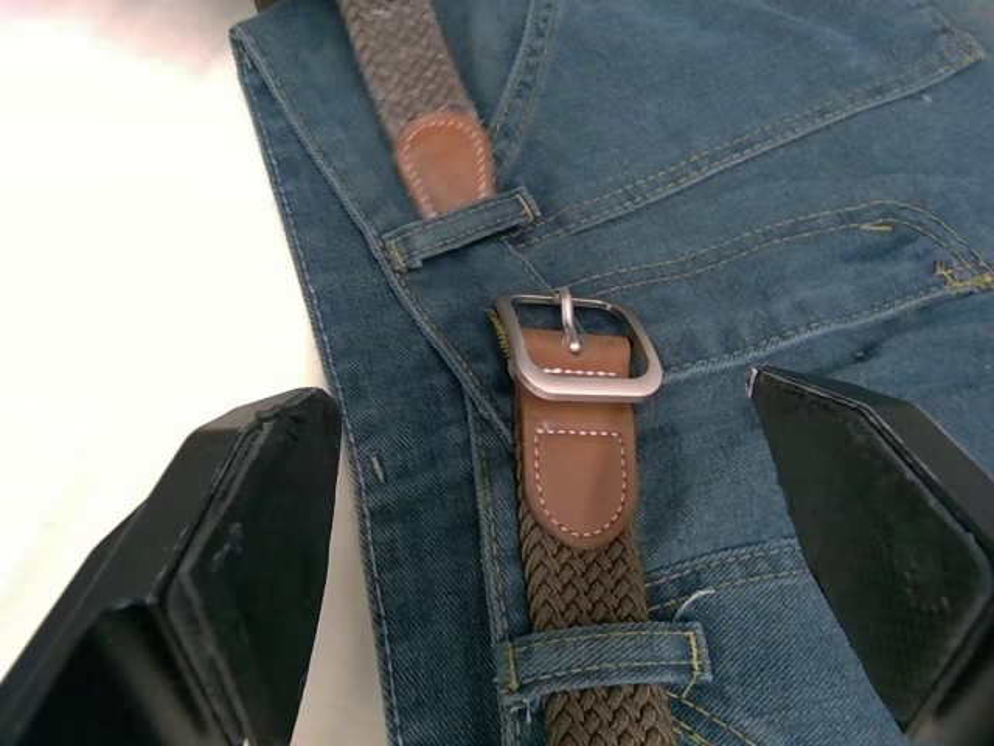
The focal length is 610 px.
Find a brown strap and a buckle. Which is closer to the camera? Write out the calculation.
Brown strap: pixel (429, 120), depth ≈ 19.7 cm
Buckle: pixel (553, 387), depth ≈ 14.9 cm
Compare the depths: 14.9 < 19.7
Answer: buckle
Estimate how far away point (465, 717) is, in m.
0.136
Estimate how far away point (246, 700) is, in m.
0.063
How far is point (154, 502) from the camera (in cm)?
6.2
